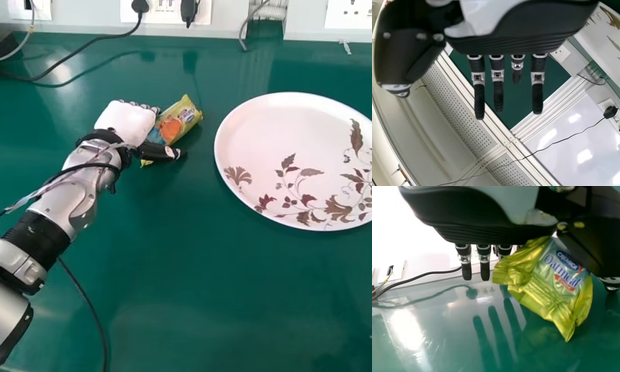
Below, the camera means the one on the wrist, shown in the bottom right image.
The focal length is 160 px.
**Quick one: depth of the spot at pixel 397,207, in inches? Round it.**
It's roughly 18in from the lens.

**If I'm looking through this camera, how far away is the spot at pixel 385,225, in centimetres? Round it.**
It's roughly 45cm from the lens.

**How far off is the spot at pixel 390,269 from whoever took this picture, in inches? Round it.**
The spot at pixel 390,269 sits about 17in away.

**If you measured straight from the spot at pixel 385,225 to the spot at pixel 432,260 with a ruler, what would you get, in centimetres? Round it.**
Estimated: 24cm.

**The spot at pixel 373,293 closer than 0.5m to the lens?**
Yes.

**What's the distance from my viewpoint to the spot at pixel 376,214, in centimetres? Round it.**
The depth is 44cm.

